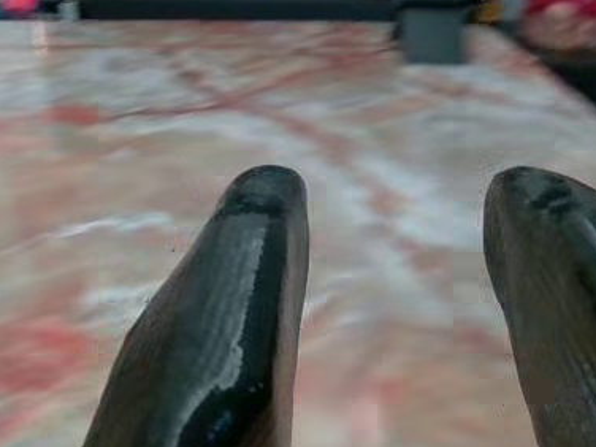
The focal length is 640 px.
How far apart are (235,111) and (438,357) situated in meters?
0.278

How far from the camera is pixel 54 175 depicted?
36.2cm

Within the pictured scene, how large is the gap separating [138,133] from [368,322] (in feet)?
0.775

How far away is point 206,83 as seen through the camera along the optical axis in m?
0.521

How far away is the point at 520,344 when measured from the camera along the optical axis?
0.284 feet

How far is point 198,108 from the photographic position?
1.523 feet

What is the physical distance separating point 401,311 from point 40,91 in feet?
1.222

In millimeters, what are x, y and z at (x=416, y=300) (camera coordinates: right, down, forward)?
(48, 31, 261)

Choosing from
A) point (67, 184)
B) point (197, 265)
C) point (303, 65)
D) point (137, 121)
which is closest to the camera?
point (197, 265)

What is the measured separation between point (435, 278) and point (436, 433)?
87 mm

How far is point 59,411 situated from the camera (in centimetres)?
20.8

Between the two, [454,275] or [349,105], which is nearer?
[454,275]

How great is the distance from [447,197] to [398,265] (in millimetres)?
75

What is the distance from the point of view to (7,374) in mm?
222

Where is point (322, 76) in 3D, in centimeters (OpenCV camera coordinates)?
(2.1, -12.3, 53.9)

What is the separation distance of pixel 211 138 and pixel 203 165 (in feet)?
0.135

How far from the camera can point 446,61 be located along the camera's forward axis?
58.4cm

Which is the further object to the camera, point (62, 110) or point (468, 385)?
point (62, 110)

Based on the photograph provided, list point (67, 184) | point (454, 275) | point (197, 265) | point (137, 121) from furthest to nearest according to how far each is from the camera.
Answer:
point (137, 121), point (67, 184), point (454, 275), point (197, 265)

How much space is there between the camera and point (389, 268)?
280mm

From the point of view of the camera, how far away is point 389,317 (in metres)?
0.250

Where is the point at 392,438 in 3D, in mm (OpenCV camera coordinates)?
(29, 66, 198)

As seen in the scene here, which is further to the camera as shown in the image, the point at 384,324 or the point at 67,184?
the point at 67,184
